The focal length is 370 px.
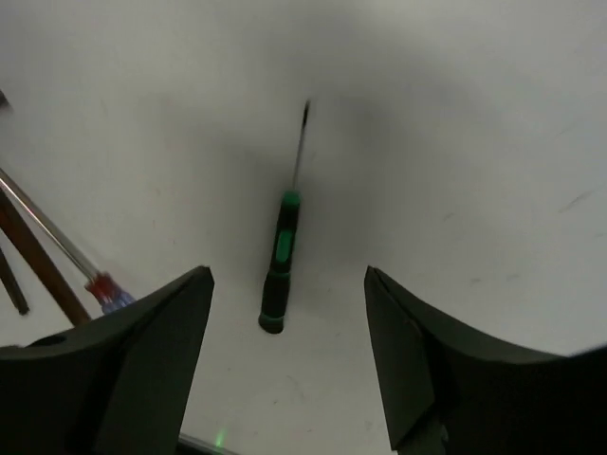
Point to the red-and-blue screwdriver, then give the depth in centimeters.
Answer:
[95, 280], 26.2 centimeters

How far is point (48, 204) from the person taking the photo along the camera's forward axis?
0.233 meters

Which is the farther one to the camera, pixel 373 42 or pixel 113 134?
pixel 113 134

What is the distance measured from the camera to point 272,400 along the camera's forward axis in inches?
12.64

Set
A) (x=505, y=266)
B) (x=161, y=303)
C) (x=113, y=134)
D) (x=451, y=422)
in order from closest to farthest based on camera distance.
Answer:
1. (x=451, y=422)
2. (x=161, y=303)
3. (x=113, y=134)
4. (x=505, y=266)

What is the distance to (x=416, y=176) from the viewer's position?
0.210 m

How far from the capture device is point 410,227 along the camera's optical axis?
227mm

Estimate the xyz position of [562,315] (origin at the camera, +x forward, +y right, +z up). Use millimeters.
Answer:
(256, 181, -57)

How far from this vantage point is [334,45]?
0.179 meters

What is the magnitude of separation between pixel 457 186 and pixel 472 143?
2.5 cm

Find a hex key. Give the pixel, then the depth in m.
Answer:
[33,257], 0.248 m

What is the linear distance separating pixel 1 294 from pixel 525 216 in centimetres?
36.8

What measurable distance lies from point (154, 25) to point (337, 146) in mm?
108

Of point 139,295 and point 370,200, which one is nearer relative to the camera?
point 370,200

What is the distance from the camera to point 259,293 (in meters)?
0.260

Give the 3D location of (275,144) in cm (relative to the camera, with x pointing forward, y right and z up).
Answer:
(20.5, -1.6, 4.9)

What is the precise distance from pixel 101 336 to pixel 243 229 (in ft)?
0.521

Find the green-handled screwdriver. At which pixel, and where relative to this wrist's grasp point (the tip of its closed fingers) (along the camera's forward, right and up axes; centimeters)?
[278, 280], offset (9.2, -1.0, -1.4)

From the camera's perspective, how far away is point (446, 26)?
17.2 cm

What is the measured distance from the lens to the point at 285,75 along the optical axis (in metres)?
0.187
